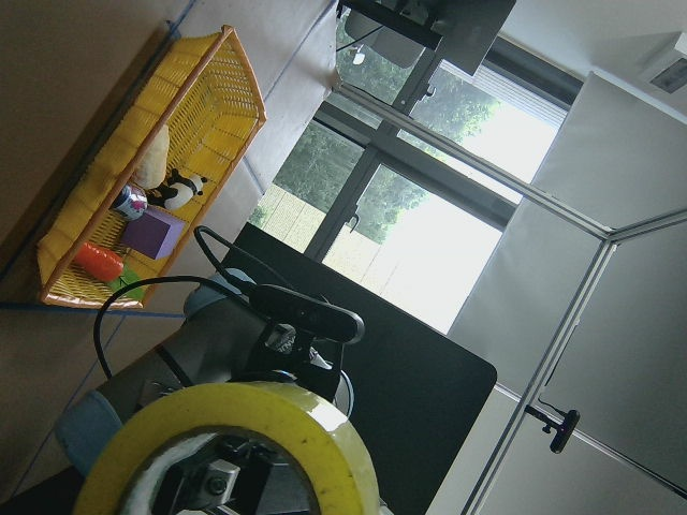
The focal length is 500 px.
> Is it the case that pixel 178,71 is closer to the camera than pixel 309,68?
Yes.
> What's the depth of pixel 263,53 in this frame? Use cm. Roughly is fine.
90
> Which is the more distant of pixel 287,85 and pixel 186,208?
pixel 287,85
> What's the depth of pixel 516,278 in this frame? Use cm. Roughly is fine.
255
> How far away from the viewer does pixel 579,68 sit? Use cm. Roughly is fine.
273
